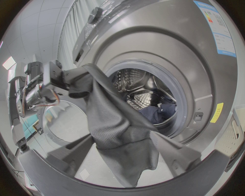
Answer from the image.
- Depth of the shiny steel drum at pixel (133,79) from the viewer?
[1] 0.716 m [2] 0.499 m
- 2
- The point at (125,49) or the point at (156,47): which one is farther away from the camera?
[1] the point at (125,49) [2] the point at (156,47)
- 1
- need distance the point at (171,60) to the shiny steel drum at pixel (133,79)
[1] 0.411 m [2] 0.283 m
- 1
